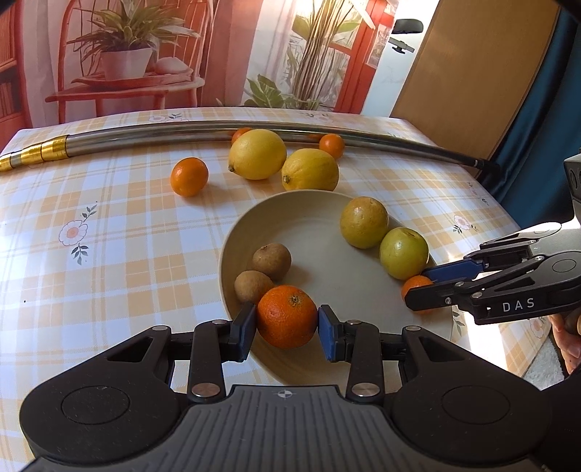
the depth move for the bowl at [344, 277] to reach the orange at [287, 318], relative to the camera, is closer
If the robot picked up the yellowish fruit at [364, 223], it would carry it to the lemon at [257, 154] by moving it to the left in the frame.
The translation of the bowl at [344, 277] that puts it where the lemon at [257, 154] is, in camera coordinates, is 78 mm to the left, 118 mm up and 33 mm forward.
Pushing the yellowish fruit at [364, 223] to the orange at [287, 318] moves it, in depth from the camera, closer
The way the lemon at [257, 154] must go, vertically in the frame, to land at the orange at [287, 318] is down.
Looking at the image, the orange at [287, 318] is positioned relative to the yellowish fruit at [364, 223] in this vertical direction: down.
